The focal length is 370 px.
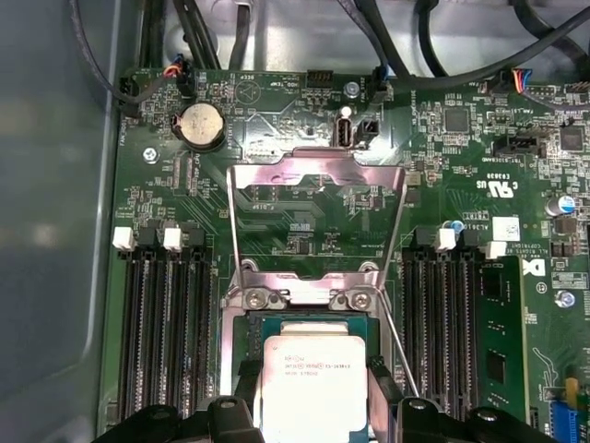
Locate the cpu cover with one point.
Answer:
(316, 165)

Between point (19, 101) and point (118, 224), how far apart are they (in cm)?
6.7

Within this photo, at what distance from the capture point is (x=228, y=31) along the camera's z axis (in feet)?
0.651

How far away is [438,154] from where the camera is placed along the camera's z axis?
176mm

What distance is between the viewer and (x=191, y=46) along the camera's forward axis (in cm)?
18.8

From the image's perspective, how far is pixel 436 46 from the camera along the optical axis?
0.647ft

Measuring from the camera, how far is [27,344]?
117 millimetres

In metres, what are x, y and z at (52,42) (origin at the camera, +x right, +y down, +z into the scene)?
(-0.084, -0.064, 0.126)

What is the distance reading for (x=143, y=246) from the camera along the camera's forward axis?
6.04 inches

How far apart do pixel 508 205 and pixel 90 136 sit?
192 millimetres

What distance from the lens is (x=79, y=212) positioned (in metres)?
0.147

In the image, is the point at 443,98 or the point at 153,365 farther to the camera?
the point at 443,98

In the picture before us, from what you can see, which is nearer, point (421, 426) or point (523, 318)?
point (421, 426)

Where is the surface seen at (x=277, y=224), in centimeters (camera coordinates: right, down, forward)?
(-0.7, 0.0, 17.0)

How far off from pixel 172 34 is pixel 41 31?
0.282ft

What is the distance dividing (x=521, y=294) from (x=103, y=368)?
0.173 m

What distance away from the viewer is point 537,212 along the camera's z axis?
175mm

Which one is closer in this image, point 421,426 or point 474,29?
point 421,426
